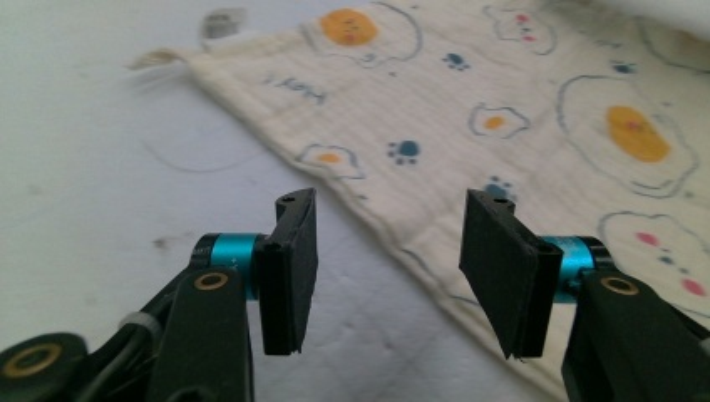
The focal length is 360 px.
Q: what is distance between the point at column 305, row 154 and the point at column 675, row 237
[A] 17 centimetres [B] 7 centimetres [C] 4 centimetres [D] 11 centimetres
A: A
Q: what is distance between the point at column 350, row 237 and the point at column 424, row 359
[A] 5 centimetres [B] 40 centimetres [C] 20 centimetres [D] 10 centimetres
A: A
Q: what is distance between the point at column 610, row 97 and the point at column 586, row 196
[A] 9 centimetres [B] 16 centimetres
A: A
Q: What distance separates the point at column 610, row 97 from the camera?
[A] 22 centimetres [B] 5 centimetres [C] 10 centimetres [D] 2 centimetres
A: A
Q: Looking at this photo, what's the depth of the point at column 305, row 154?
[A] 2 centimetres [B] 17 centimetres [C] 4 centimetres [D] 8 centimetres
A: B
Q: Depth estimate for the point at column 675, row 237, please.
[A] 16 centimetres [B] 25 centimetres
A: A
